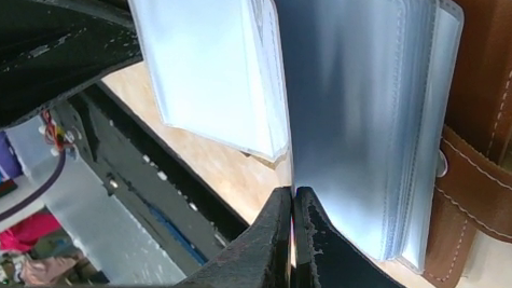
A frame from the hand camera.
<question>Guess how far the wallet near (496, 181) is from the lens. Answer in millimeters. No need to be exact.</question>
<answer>About 110 mm from the camera.</answer>
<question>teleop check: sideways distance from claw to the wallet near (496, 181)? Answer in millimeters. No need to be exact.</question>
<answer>48 mm to the right, more or less.</answer>
